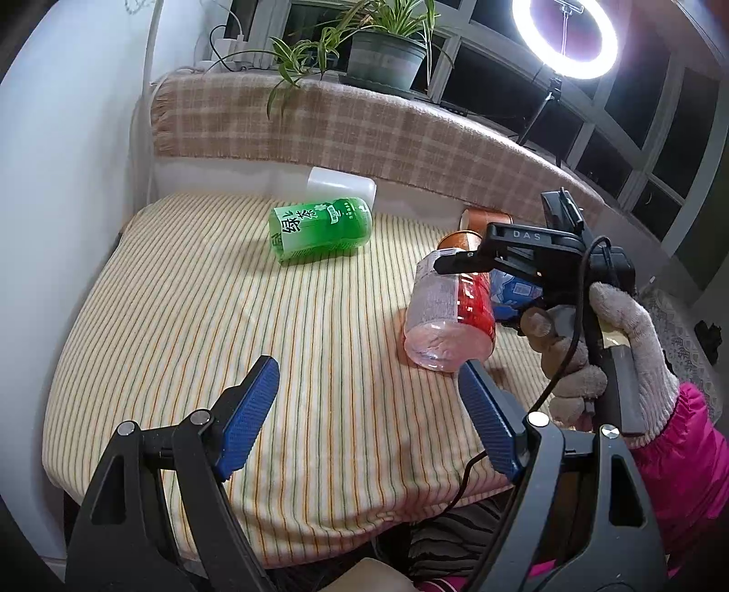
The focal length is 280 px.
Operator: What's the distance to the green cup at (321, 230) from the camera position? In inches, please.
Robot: 12.1 in.
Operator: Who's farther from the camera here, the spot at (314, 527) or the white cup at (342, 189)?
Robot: The white cup at (342, 189).
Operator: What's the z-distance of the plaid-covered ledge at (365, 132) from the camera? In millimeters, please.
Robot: 366 mm.
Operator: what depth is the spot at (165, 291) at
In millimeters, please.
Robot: 242 mm.
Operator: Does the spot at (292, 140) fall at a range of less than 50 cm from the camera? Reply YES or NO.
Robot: YES.
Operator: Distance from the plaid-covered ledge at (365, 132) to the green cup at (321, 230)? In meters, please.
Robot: 0.181 m.
